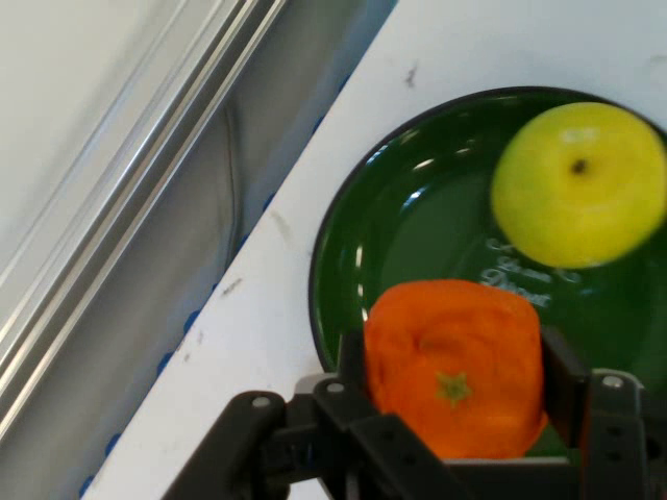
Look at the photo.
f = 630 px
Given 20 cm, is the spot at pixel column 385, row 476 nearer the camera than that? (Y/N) Y
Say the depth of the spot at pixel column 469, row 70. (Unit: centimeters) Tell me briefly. 40.7 cm, roughly.
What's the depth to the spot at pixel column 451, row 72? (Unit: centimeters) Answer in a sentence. It's about 41.0 cm away.
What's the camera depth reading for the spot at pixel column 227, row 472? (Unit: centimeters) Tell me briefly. Maybe 10.7 cm.
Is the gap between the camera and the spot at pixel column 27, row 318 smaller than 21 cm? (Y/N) N
